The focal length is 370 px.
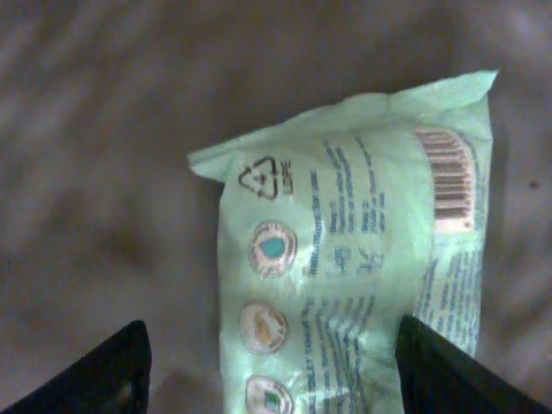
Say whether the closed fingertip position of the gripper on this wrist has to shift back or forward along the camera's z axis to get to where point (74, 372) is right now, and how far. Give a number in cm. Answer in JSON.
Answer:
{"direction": "back", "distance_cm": 2.6}

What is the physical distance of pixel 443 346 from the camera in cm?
7.7

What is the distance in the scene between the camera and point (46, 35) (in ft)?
0.338

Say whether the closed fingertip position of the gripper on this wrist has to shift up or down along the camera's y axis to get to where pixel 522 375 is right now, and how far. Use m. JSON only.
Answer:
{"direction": "down", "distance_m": 0.025}

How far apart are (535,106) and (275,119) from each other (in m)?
0.084

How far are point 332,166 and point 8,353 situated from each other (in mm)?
110

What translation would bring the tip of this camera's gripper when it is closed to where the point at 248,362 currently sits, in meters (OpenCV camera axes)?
(-0.006, 0.004, -0.005)

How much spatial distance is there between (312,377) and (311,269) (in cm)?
2.7

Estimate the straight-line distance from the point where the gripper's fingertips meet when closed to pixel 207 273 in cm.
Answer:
3.1

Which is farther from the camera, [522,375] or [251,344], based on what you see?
[522,375]

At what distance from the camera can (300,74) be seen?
11.2cm

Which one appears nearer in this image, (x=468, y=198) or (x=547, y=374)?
(x=468, y=198)

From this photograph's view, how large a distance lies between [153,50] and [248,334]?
3.25 inches

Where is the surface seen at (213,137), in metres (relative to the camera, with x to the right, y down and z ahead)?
(-0.019, -0.021, 0.111)

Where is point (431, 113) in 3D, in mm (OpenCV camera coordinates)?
(44, -27, 105)

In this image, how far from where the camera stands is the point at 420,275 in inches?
3.63

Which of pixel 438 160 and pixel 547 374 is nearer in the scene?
pixel 438 160

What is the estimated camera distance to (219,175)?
4.25 inches

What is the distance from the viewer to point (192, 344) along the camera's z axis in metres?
0.116

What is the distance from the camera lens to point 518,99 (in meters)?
0.119

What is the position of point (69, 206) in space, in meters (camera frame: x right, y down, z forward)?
(-0.060, 0.000, 0.109)

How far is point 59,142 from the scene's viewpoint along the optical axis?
10.7 centimetres

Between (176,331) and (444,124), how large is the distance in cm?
9.9

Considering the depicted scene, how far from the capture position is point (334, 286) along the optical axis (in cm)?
8.6

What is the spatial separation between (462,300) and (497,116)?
6.1cm
